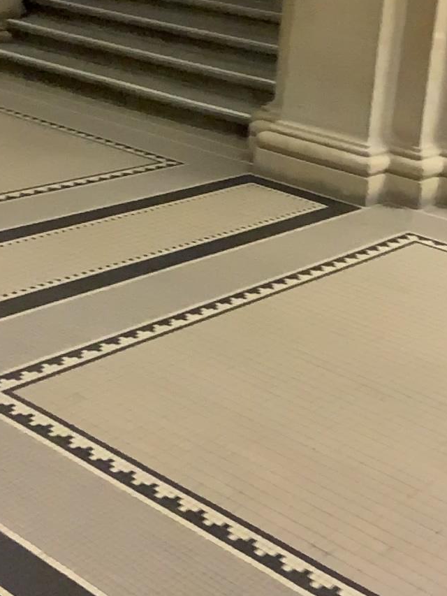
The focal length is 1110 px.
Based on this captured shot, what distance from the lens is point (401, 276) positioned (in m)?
4.38

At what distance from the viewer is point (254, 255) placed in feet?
14.7

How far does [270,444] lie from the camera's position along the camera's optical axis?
10.2 feet

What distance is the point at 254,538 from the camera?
2.68 meters

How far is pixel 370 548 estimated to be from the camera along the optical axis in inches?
105

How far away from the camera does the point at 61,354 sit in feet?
11.6

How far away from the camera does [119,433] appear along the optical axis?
3.09 metres

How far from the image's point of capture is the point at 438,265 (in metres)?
4.53

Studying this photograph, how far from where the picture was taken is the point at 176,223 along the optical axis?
4.76 meters

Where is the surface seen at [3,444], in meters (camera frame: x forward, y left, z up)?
(2.98, 0.57, -0.37)
